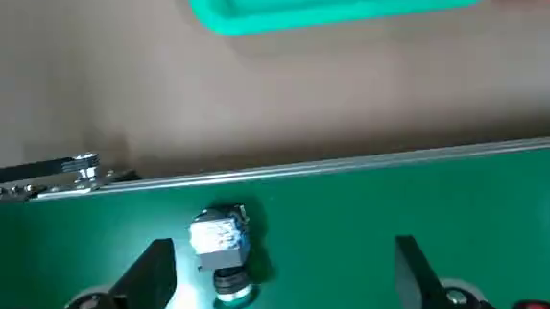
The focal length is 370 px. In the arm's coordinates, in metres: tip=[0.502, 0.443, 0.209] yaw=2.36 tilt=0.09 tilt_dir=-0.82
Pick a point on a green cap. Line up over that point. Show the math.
Green cap: pixel (236, 303)
Going straight down, the gripper lands at: (318, 142)
Gap right in the image ~ -0.061 m
Gap up in the image ~ -0.115 m
Image right, in the arm's axes = (cos(yaw), sin(yaw)) = (cos(2.36), sin(2.36)) = (-0.710, 0.704)
Image up, in the arm's axes = (-sin(yaw), cos(yaw)) = (-0.704, -0.710)
Move = gap right * image right + gap up * image up = -0.061 * (-0.710, 0.704) + (-0.115) * (-0.704, -0.710) = (0.124, 0.039) m
Goal = tip + move = (0.502, 0.443) + (0.124, 0.039) = (0.626, 0.482) m
Distance to move = sqrt(0.124**2 + 0.039**2) = 0.130 m
Lined up before moving (within 0.02 m)? 0.130 >= 0.02, so no
